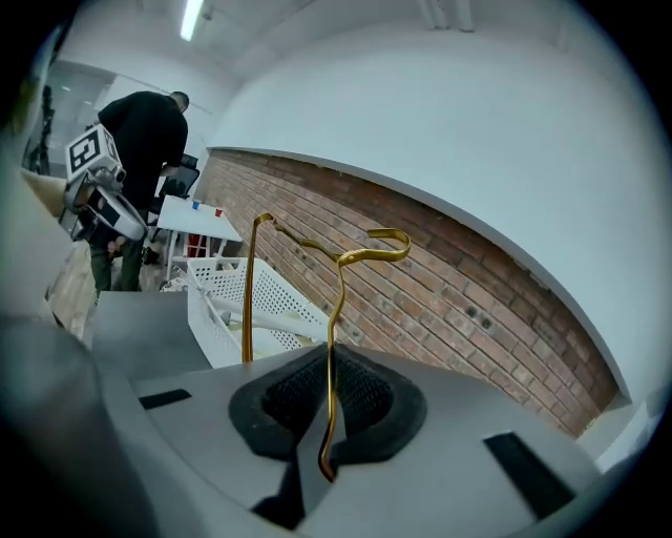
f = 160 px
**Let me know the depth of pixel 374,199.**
around 25.4 inches

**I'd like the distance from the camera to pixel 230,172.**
around 59.1 inches

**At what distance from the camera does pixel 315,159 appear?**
around 26.8 inches

